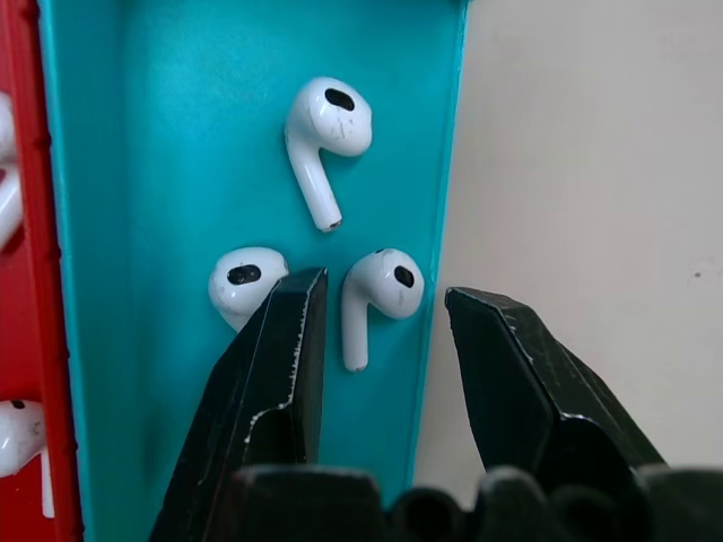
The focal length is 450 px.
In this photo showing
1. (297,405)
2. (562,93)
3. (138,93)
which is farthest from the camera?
(562,93)

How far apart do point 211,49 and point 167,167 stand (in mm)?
27

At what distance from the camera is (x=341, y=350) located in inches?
4.31

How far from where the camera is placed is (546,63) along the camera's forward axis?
0.11 metres

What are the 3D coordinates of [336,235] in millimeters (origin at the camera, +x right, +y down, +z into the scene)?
(-5, -8, 104)

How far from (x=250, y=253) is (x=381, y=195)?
0.112 feet

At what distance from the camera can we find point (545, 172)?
11.7 cm

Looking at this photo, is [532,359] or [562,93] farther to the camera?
[562,93]

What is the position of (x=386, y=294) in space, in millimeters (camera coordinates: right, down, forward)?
(7, 5, 98)

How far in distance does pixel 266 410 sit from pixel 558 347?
0.05m

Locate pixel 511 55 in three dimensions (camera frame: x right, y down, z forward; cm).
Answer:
(3.8, -5.3, 10.9)

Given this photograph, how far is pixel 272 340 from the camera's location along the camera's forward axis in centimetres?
7.0

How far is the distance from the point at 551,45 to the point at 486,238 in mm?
51

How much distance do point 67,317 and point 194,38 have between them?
0.06 m

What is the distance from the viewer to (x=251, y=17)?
0.303ft

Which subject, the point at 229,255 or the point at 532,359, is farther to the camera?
the point at 229,255

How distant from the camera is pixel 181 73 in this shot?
93mm

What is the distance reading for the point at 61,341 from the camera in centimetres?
6.8

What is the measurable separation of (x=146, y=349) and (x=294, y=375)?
5.0cm

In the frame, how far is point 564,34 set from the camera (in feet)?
0.36

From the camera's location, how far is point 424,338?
0.378 feet

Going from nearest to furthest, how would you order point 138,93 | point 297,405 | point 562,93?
point 297,405
point 138,93
point 562,93
